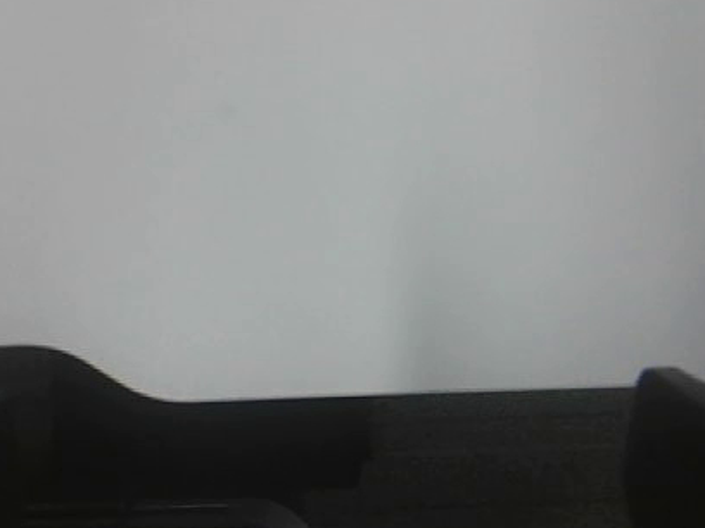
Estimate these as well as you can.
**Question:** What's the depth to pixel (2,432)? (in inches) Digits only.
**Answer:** 4.4

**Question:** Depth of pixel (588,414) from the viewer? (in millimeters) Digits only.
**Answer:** 1261

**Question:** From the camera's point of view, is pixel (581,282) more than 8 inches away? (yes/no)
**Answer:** yes

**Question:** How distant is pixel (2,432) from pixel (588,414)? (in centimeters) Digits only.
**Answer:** 122.4

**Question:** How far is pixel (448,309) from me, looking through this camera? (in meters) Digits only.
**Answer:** 0.325

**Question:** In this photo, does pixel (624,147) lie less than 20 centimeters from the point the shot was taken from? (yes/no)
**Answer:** no

